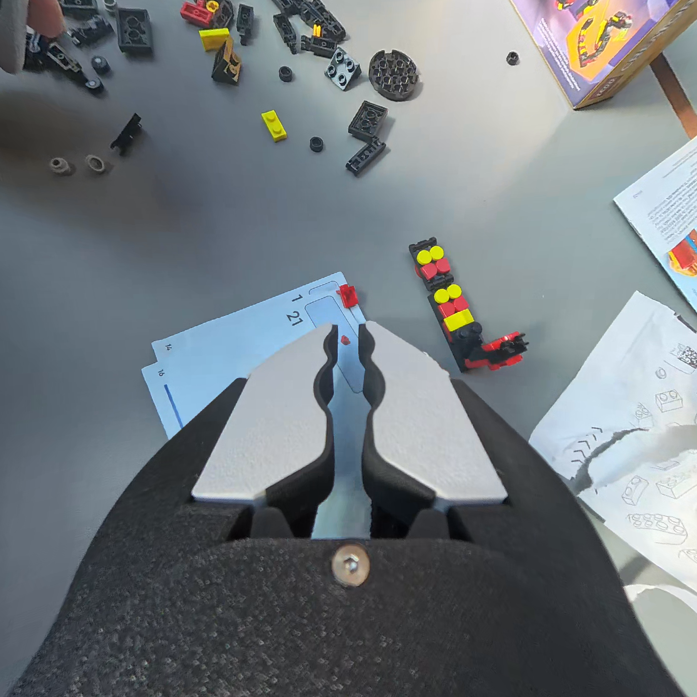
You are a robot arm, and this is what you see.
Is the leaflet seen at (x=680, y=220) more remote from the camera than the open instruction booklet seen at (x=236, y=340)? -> Yes
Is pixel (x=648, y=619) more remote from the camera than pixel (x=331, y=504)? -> Yes
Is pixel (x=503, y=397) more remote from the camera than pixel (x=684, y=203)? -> No
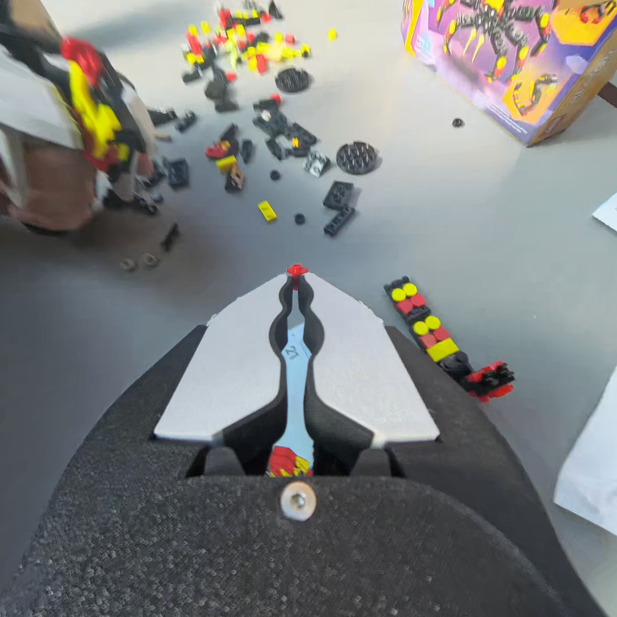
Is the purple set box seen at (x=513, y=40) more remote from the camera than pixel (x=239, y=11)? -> No
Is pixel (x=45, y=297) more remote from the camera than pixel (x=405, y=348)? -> Yes
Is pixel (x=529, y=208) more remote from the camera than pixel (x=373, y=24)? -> No
